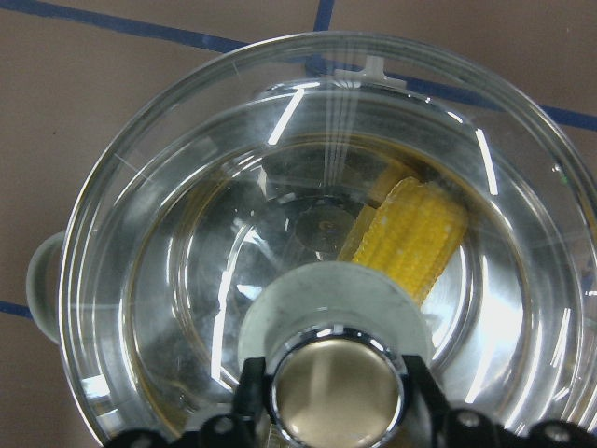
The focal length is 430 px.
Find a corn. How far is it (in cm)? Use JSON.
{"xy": [417, 228], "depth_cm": 23.4}
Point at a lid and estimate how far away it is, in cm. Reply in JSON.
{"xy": [380, 153], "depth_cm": 23.4}
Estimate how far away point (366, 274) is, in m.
0.157
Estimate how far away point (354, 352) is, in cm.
13.6
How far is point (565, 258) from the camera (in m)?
0.192
